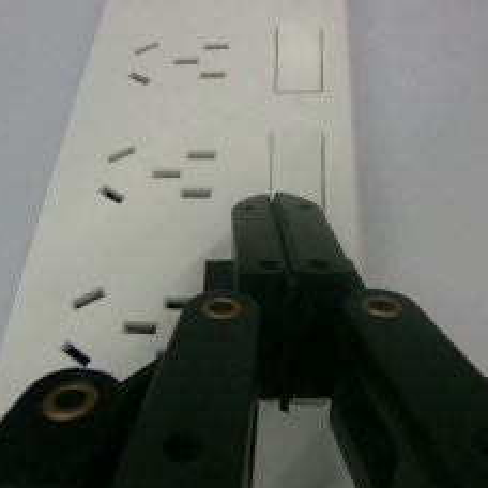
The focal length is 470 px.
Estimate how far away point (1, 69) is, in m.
0.20
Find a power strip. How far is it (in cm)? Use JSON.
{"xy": [148, 172], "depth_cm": 13.5}
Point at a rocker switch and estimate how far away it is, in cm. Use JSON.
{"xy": [298, 163], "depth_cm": 12.9}
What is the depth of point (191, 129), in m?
0.14
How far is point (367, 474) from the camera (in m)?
0.07
